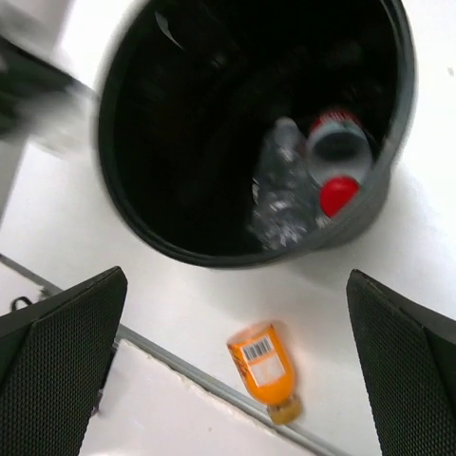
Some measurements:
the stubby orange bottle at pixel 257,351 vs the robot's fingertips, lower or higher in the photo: lower
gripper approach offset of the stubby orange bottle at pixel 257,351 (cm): 8.5
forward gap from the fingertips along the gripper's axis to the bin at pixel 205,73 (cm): 26.2
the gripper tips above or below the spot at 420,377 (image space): above
